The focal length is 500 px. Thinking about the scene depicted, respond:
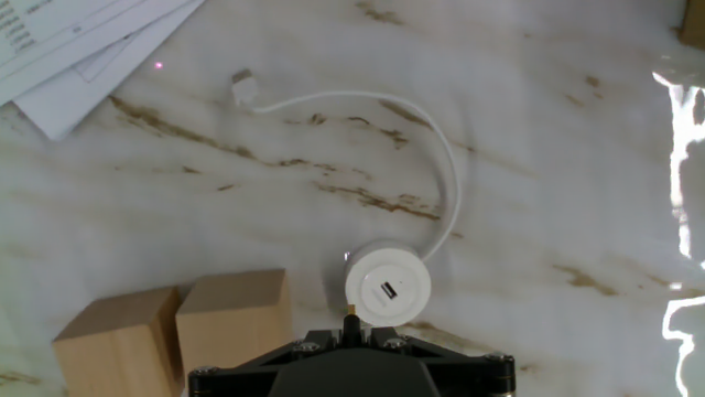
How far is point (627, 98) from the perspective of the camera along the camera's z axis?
339 millimetres

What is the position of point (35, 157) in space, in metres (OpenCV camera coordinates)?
(-0.207, -0.031, 0.322)

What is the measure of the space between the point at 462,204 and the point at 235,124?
0.164m

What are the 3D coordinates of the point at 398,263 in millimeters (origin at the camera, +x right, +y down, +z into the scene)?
(28, 39, 336)

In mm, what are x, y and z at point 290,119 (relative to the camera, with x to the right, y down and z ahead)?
(-44, -56, 327)

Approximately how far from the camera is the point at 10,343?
13.78 inches

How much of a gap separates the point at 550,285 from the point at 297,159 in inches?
8.12

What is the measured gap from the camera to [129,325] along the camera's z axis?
29.7 cm

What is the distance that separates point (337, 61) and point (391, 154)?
0.071 meters

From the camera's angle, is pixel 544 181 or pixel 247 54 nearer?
pixel 247 54

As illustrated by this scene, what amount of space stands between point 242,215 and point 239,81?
90 millimetres

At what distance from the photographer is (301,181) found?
33.7cm

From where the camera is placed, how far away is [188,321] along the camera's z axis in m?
0.295

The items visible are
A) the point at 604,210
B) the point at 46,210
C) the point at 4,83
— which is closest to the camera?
the point at 4,83

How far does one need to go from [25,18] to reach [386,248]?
264 millimetres

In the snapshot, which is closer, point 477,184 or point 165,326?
point 165,326

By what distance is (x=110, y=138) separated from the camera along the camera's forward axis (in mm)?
322

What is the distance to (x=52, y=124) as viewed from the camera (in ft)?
1.025

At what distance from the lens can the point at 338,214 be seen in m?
0.345

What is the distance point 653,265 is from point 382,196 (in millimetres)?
210

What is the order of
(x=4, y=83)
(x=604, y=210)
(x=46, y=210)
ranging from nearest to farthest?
(x=4, y=83)
(x=46, y=210)
(x=604, y=210)

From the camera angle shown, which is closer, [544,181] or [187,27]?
[187,27]

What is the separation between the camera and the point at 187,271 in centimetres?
34.7
